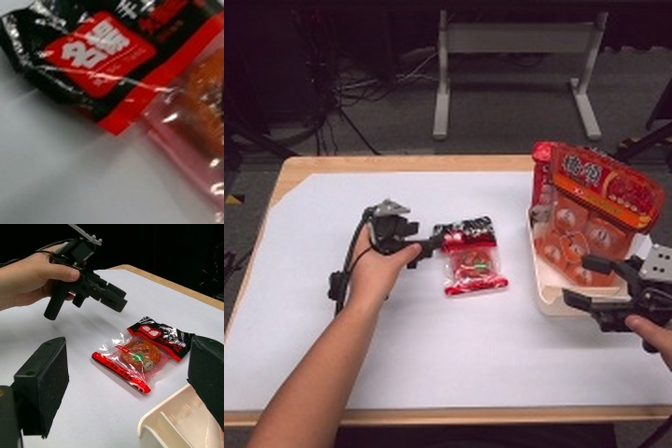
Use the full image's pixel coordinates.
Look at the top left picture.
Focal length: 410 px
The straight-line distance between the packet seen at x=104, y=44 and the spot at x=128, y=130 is 3.8 centimeters.
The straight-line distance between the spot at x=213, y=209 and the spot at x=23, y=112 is 8.0 centimeters.
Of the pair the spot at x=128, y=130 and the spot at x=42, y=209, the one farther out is the spot at x=128, y=130.
